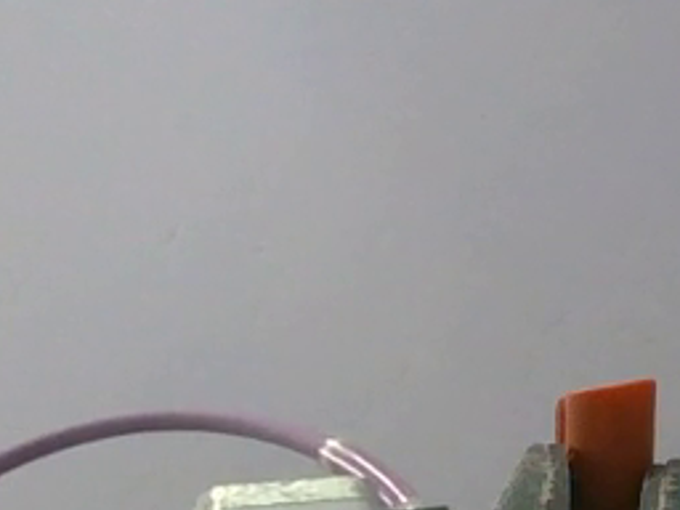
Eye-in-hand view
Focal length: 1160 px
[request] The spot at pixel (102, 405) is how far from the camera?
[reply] 74.6 centimetres.
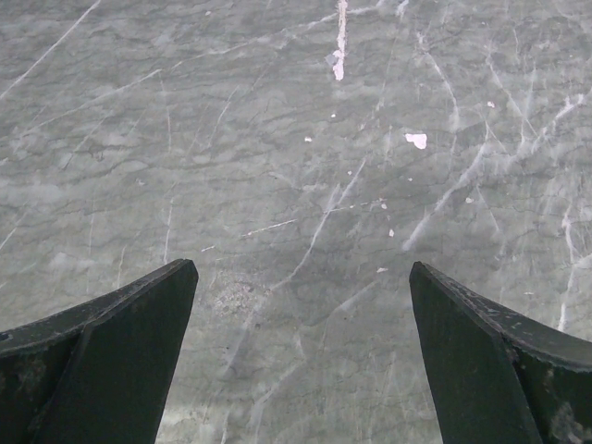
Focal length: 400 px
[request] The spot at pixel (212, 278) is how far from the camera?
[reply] 20.1 centimetres.
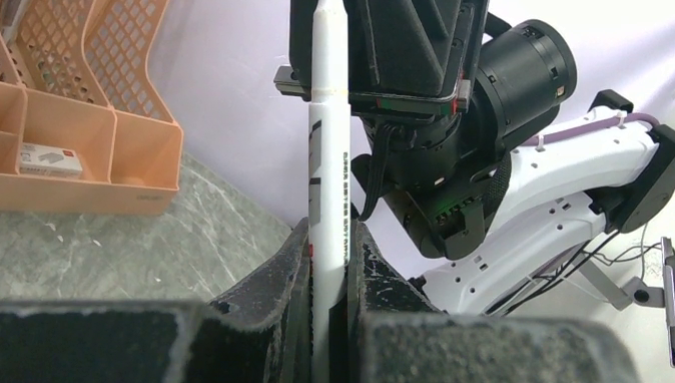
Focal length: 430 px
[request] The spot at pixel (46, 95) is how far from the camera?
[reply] 39.4 centimetres.
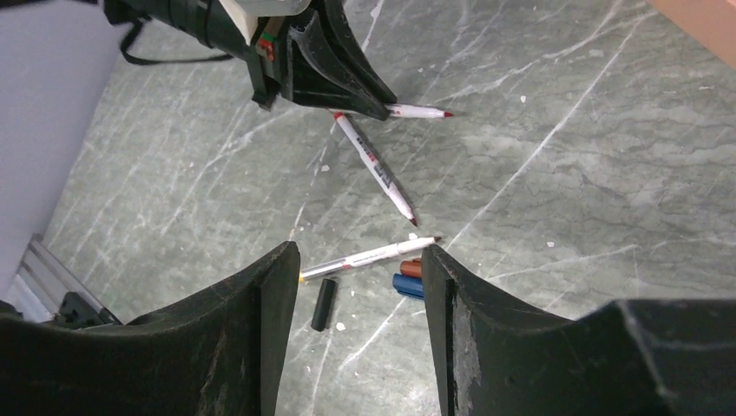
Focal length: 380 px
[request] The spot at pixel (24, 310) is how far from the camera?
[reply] 57.4 centimetres.
